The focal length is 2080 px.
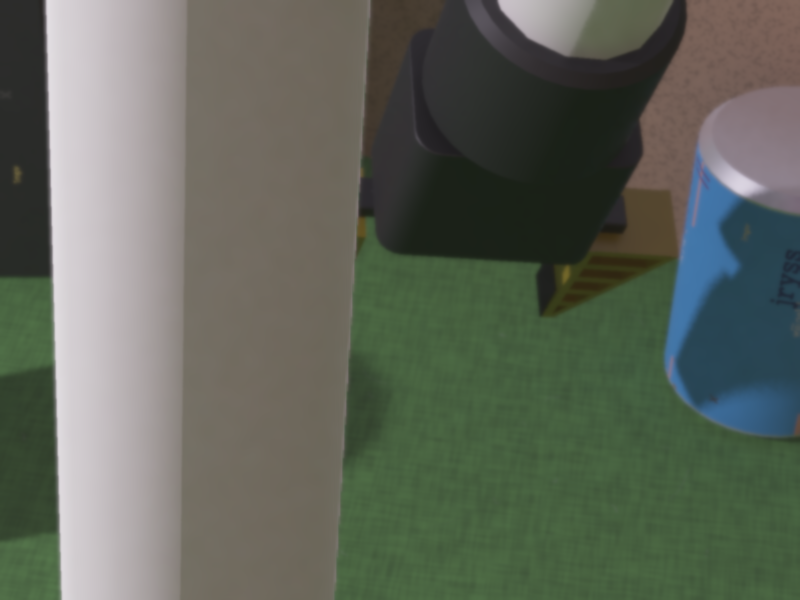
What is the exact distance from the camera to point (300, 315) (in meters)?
0.32

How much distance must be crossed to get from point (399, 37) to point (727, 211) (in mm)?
190

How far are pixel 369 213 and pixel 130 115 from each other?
0.34 meters

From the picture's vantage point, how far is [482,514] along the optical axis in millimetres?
726

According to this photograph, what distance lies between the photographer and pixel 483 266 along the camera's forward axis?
2.725 ft

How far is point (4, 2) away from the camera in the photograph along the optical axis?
2.407 ft

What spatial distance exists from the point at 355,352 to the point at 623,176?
0.711 feet

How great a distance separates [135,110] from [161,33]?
0.043 feet

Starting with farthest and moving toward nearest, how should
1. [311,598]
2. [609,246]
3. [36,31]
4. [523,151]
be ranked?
[36,31] → [609,246] → [523,151] → [311,598]

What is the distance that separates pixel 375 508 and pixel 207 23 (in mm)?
454

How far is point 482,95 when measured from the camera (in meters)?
0.56

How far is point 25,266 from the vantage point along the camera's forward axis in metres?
0.81

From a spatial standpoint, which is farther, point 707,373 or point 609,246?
point 707,373

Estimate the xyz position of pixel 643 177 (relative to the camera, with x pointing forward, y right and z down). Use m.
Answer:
(0.823, 0.096, -0.048)

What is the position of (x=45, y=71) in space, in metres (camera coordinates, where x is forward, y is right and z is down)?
(0.753, -0.129, -0.083)

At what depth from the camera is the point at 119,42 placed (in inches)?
11.45

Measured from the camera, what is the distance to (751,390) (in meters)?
0.74

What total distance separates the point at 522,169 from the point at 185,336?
0.27 meters

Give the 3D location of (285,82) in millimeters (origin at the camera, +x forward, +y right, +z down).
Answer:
(295, -16, -31)

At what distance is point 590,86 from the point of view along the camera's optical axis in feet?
1.77

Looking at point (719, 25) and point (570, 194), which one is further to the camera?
point (719, 25)

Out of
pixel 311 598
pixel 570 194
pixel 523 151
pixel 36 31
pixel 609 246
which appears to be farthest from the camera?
pixel 36 31
